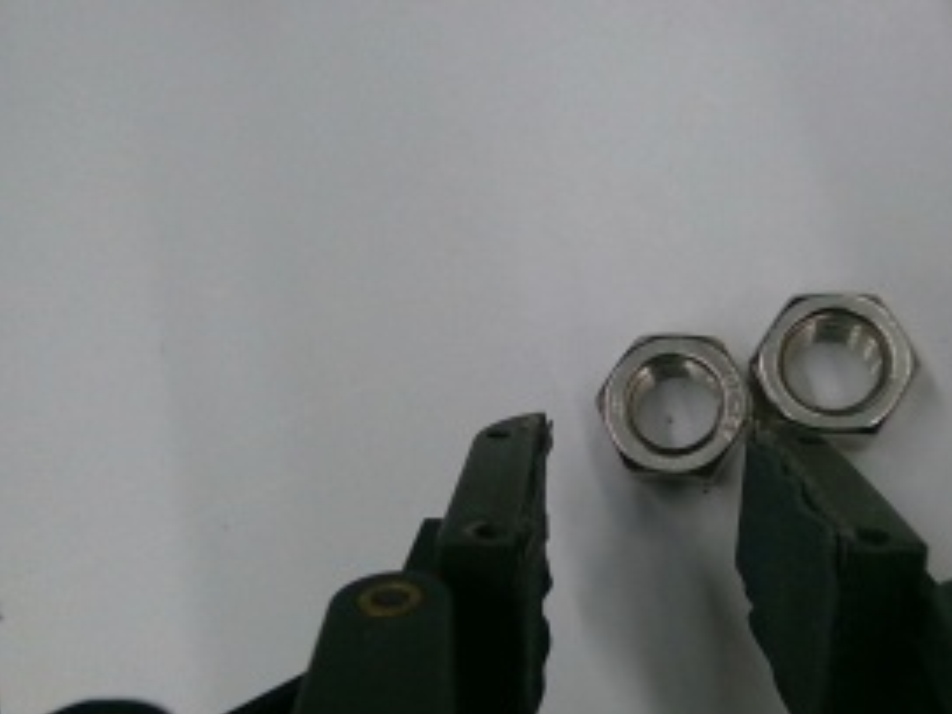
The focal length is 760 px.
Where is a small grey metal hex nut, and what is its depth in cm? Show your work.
Position in the image: (666, 358)
Opposite edges: (600, 407), (750, 407)
Size in the image = 750 − 600 = 150 px
Real size ≈ 2.3 cm
Depth = focal length × real size ÷ size in the image = 760 × 2.3 ÷ 150 = 11.7 cm
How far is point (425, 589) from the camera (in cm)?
6.8
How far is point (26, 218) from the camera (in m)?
0.163
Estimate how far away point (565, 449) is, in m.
0.127
